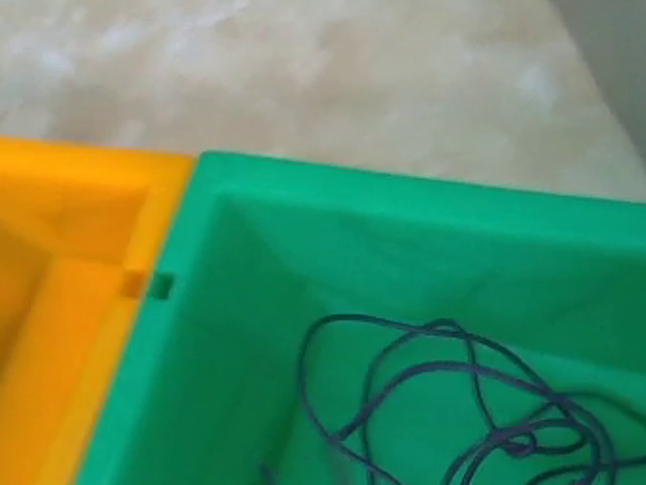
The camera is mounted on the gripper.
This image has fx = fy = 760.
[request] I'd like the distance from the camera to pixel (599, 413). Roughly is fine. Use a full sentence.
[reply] Relative to the camera, pixel (599, 413) sits at a depth of 0.19 metres.
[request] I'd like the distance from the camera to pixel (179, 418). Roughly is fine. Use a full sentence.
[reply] Relative to the camera, pixel (179, 418) sits at a depth of 0.17 metres.
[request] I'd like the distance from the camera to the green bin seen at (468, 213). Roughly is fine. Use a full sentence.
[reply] Relative to the camera, the green bin seen at (468, 213) sits at a depth of 0.15 metres.
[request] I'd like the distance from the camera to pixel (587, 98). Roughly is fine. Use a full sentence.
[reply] Relative to the camera, pixel (587, 98) sits at a depth of 0.24 metres.
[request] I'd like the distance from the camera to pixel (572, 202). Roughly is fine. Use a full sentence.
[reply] Relative to the camera, pixel (572, 202) sits at a depth of 0.14 metres.
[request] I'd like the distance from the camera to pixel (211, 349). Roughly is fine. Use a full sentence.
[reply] Relative to the camera, pixel (211, 349) sits at a depth of 0.18 metres.
